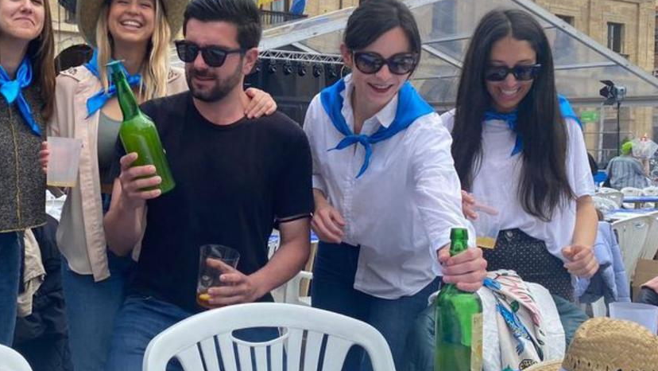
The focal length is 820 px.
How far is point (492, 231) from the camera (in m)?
2.508
